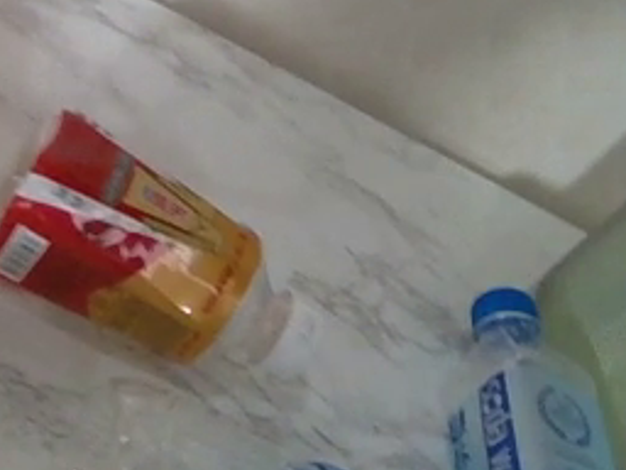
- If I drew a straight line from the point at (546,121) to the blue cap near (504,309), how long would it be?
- Just about 202 millimeters.
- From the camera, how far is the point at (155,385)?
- It's about 366 millimeters away.
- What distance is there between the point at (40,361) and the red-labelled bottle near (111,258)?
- Estimated: 47 millimeters.
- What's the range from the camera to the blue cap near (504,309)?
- I'd say 476 millimeters.
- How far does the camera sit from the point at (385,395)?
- 447 millimeters.
